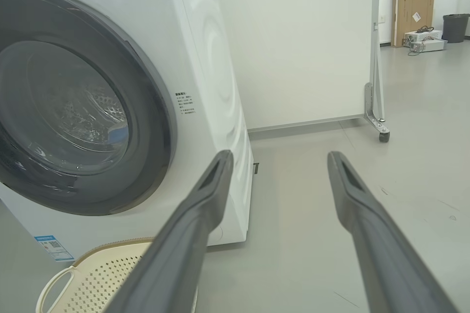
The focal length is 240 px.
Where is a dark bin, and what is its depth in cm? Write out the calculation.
Location: (455, 20)
Edge pixels: (455, 42), (457, 14)
Span in pixels = √((457 - 455)² + (42 - 14)²) = 28 px
Actual span ≈ 27.3 cm
Depth = focal length · actual span / span in pixels = 240 · 27.3 / 28 = 234.0 cm
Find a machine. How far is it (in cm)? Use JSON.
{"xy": [99, 109], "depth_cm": 54.4}
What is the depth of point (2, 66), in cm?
44.0
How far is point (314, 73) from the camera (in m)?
1.07
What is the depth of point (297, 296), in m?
0.56
